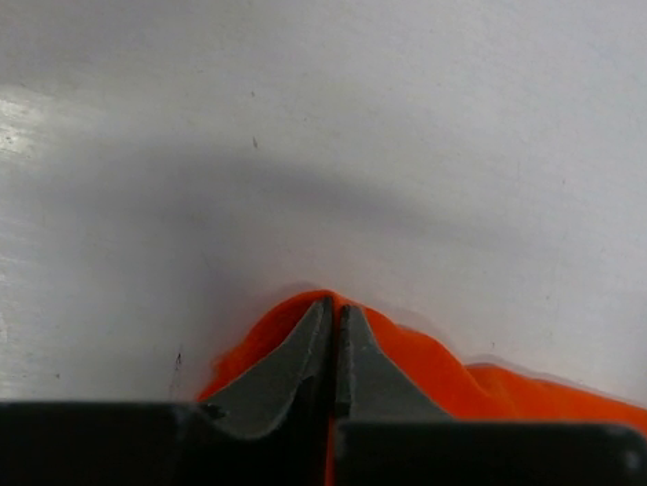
[request] Has the spot at column 344, row 190 got more than 40 centimetres of space between it and the camera?
[reply] no
[request] depth from camera for the spot at column 559, row 123
Report lengths in cm. Reply in plain English.
[reply] About 20.8 centimetres from the camera.
[request] Distance between the spot at column 578, row 332 and the spot at column 240, row 141 please
Report lengths in cm. Reply in plain English.
[reply] The distance is about 16.5 centimetres.
[request] closest to cam between the spot at column 220, row 243 and the spot at column 578, row 332? Reply in plain English.
[reply] That's the spot at column 220, row 243.
